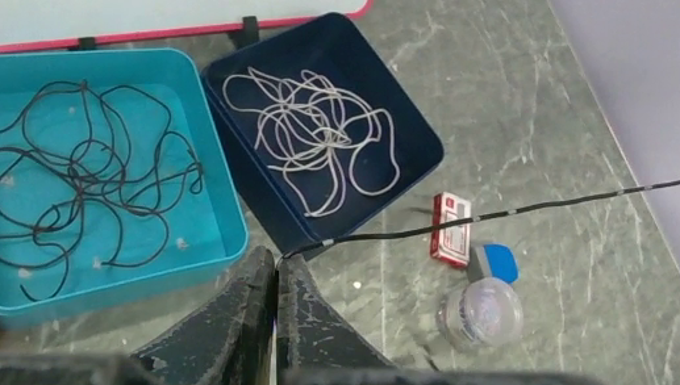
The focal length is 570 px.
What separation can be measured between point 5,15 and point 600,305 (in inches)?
26.05

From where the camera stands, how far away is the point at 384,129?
1.946 ft

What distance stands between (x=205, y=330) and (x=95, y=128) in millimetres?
413

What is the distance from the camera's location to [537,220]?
0.671 metres

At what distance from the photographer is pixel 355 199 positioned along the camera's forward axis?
1.812 ft

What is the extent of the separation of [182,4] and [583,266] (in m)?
0.525

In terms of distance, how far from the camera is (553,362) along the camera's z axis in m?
0.600

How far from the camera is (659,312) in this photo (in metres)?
0.713

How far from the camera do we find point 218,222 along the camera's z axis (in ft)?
1.539

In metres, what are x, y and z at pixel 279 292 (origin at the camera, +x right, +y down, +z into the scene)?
(-0.012, 0.019, 0.109)

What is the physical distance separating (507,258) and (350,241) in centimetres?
17.3

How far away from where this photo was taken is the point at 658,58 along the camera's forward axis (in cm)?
80.8

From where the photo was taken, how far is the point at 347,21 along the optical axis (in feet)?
1.837

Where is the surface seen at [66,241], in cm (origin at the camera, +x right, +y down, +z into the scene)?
(-20.5, 3.6, 41.0)

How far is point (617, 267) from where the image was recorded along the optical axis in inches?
27.83

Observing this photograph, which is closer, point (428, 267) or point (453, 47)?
point (428, 267)

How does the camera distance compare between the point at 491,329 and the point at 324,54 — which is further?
the point at 324,54

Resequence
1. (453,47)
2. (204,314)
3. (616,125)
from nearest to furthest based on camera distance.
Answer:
(204,314) → (453,47) → (616,125)

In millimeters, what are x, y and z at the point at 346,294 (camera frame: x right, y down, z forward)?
(5, 92, 512)

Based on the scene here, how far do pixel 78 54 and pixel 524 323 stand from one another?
0.492 metres

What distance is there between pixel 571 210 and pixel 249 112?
41.7 cm

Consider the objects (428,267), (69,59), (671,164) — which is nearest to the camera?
(69,59)

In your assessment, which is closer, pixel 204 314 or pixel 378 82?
pixel 204 314
